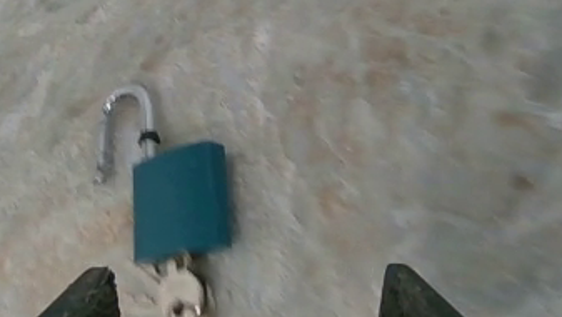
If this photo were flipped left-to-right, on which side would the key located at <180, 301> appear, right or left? Right
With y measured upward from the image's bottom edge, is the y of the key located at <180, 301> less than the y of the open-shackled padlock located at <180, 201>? Yes
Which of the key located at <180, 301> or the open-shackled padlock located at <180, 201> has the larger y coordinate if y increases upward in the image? The open-shackled padlock
